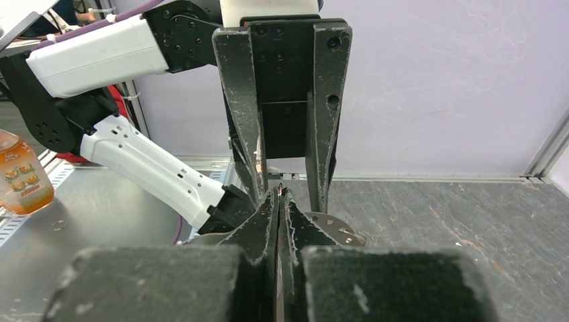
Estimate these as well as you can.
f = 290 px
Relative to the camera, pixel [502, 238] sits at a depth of 0.561 metres.
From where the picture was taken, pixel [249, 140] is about 0.168 metres away.
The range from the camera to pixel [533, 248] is 0.543 metres.
